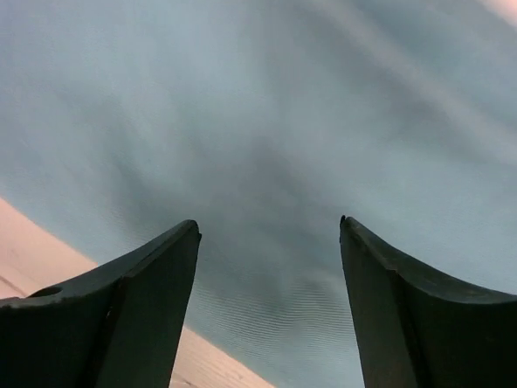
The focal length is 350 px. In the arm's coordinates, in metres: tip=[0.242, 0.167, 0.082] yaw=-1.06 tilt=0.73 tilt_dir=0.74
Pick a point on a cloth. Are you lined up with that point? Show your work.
Cloth: pixel (263, 104)
Where the gripper would land, going straight down: (290, 199)
Error right in the picture ≈ -0.014 m
Error up in the picture ≈ 0.054 m
Picture right, in the arm's axes = (cos(yaw), sin(yaw)) = (cos(-1.06), sin(-1.06)) = (0.489, -0.872)
Picture up, in the arm's axes = (-sin(yaw), cos(yaw)) = (0.872, 0.489)
Move = error right * picture right + error up * picture up = -0.014 * (0.489, -0.872) + 0.054 * (0.872, 0.489) = (0.040, 0.039) m
Goal = tip + move = (0.242, 0.167) + (0.040, 0.039) = (0.282, 0.206) m
Length of the move = sqrt(0.040^2 + 0.039^2) = 0.056 m
Lined up (within 0.02 m)? 0.056 >= 0.02, so no
